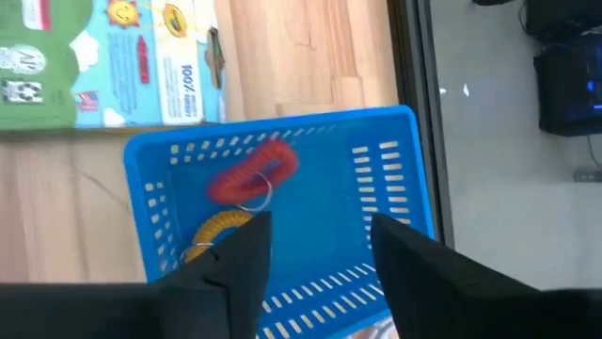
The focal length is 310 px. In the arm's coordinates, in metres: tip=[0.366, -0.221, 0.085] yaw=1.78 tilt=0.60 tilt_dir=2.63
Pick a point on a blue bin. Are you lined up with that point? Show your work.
Blue bin: pixel (358, 178)
Where the gripper would land if it went straight down: (254, 211)
Offset right in the picture: about 0.074 m
Offset up in the picture: about 0.023 m
Picture right, in the arm's axes = (cos(yaw), sin(yaw)) = (cos(1.78), sin(1.78)) = (-0.208, 0.978)
Picture up, in the arm's axes = (-sin(yaw), cos(yaw)) = (-0.978, -0.208)
Move = offset right * picture right + offset up * picture up = 0.074 * (-0.208, 0.978) + 0.023 * (-0.978, -0.208) = (-0.038, 0.068) m
New position = tip + move = (0.366, -0.221) + (-0.038, 0.068) = (0.328, -0.153) m
Distance to move = sqrt((-0.038)^2 + 0.068^2) = 0.078 m
Lined up (within 0.02 m)? 0.078 >= 0.02, so no
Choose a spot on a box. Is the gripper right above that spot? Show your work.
Box: pixel (111, 62)
Where the gripper would land if it went straight down: (254, 211)
Offset right in the picture: about -0.080 m
Offset up in the picture: about 0.072 m
Picture right, in the arm's axes = (cos(yaw), sin(yaw)) = (cos(1.78), sin(1.78)) = (-0.208, 0.978)
Picture up, in the arm's axes = (-sin(yaw), cos(yaw)) = (-0.978, -0.208)
Move = offset right * picture right + offset up * picture up = -0.080 * (-0.208, 0.978) + 0.072 * (-0.978, -0.208) = (-0.054, -0.093) m
New position = tip + move = (0.366, -0.221) + (-0.054, -0.093) = (0.312, -0.314) m
Distance to move = sqrt((-0.054)^2 + (-0.093)^2) = 0.108 m
Lined up (within 0.02 m)? 0.108 >= 0.02, so no
